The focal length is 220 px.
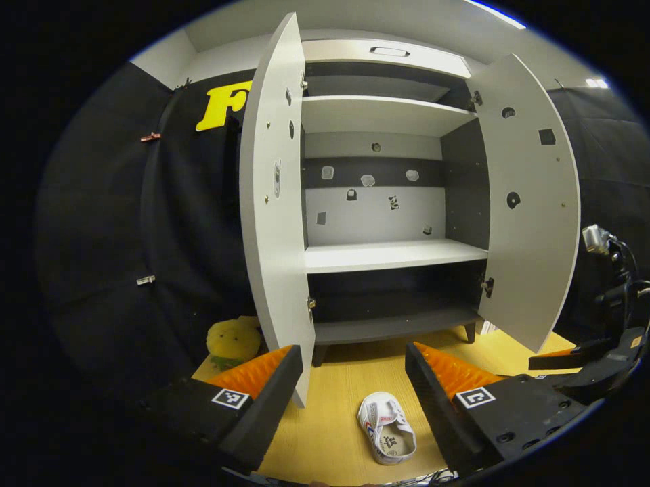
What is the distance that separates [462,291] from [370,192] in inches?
18.79

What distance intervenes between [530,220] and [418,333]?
391mm

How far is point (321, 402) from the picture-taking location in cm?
36.4

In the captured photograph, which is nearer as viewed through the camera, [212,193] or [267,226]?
[267,226]

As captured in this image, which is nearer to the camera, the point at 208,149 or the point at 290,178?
the point at 290,178

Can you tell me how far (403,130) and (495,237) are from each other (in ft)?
1.629

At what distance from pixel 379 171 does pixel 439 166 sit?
0.242m

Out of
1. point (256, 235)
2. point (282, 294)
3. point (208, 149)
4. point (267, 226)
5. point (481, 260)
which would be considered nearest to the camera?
point (256, 235)

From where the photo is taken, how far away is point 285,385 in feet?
0.336

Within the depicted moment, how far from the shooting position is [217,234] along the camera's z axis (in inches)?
31.43

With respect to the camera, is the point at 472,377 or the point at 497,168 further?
the point at 497,168

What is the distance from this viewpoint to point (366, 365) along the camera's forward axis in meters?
0.481

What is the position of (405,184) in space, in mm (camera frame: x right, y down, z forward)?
(274, -236, 689)

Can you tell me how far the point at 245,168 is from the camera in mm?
178

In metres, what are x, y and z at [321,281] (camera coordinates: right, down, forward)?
(-0.011, 0.140, 0.699)

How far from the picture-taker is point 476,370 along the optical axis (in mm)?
77

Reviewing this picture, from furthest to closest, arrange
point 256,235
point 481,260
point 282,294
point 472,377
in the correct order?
point 481,260 > point 282,294 > point 256,235 > point 472,377

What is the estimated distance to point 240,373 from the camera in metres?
0.099

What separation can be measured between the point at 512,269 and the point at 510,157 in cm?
29.2

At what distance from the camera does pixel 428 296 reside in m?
0.605

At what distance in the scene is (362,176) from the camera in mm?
682

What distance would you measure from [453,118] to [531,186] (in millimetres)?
344

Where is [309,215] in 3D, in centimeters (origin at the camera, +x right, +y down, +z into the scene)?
(-5.1, -10.4, 70.0)
